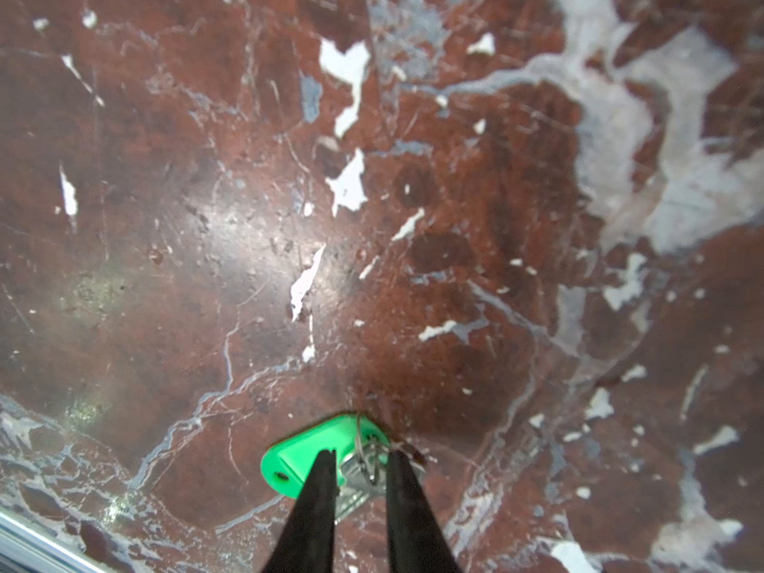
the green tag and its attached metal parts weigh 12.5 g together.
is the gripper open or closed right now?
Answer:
the gripper looks open, with a gap between its two dark fingers.
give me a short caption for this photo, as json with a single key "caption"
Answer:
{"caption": "a bright green tag with metal pieces attached, near a gripper's dark fingers on a reddish-brown marbled surface"}
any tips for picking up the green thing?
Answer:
grip it gently by its edges
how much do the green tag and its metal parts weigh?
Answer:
together they weigh 12.5 g.
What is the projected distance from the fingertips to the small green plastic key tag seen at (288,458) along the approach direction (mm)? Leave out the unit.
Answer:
16
